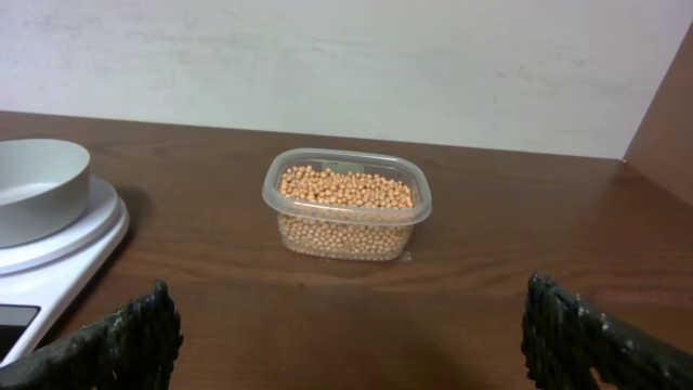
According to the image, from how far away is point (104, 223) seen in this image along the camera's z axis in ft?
1.049

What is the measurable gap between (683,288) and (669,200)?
0.722 feet

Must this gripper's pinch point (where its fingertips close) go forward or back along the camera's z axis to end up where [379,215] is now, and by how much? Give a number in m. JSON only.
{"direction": "forward", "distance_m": 0.207}

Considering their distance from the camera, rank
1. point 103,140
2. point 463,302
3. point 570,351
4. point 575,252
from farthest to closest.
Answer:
point 103,140 > point 575,252 > point 463,302 > point 570,351

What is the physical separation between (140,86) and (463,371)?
1.978ft

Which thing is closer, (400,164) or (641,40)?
(400,164)

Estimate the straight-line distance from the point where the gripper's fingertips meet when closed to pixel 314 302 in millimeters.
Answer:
221

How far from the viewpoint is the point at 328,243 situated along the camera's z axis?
0.335m

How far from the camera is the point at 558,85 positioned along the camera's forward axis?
57.6cm

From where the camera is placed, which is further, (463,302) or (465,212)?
(465,212)

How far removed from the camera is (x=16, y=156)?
327 mm

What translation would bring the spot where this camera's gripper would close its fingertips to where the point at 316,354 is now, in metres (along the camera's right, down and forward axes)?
(-0.020, 0.087, 0.170)

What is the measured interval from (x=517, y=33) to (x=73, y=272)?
0.630 m

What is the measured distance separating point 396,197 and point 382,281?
86mm

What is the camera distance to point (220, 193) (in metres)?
0.439

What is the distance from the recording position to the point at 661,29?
1.762ft

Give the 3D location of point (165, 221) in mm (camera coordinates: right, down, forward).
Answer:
(-196, 31, 386)

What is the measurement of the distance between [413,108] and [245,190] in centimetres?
31.5

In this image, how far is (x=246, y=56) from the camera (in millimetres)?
547

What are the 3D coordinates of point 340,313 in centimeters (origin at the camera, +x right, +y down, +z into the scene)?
(-0.2, 10.2, 29.8)

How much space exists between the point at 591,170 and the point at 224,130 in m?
0.620

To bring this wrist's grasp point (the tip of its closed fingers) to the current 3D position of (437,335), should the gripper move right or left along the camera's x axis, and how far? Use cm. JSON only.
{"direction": "right", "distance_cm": 7.8}

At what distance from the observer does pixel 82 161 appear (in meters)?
0.318

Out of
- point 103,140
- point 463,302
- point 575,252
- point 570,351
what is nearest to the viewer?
point 570,351

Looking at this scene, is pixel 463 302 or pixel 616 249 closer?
pixel 463 302

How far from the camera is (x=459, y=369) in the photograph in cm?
26.2

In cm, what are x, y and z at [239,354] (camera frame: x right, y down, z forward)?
(-7.7, 12.0, 26.0)
